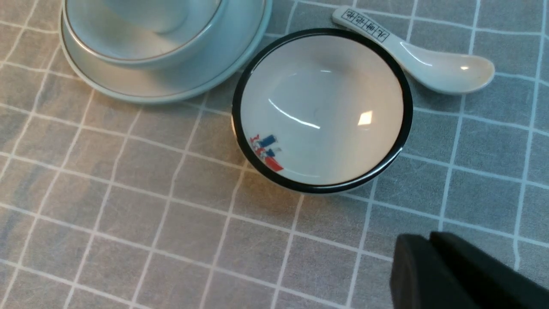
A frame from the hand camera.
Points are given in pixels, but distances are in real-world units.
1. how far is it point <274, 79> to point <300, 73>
20 mm
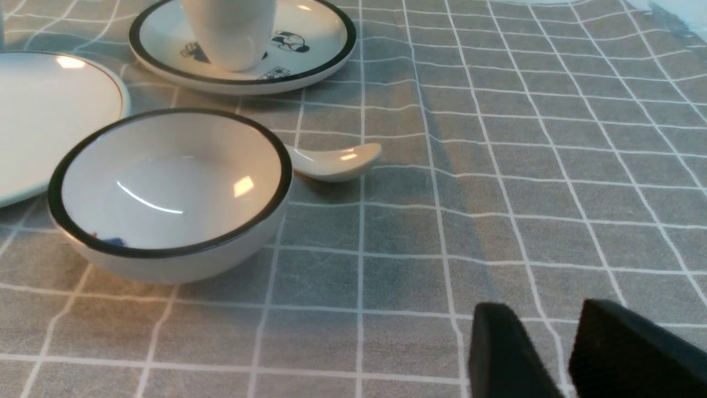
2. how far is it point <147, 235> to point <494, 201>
211 mm
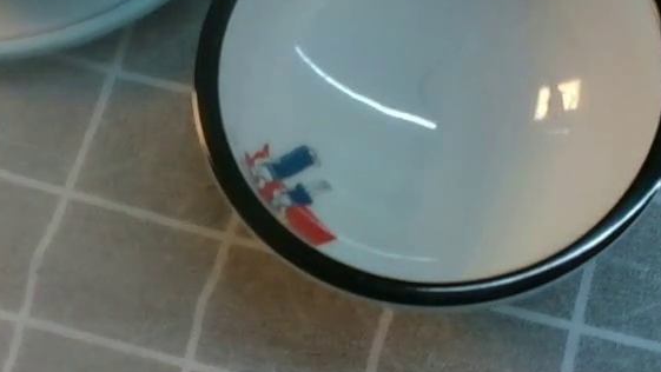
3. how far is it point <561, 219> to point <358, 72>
69 mm
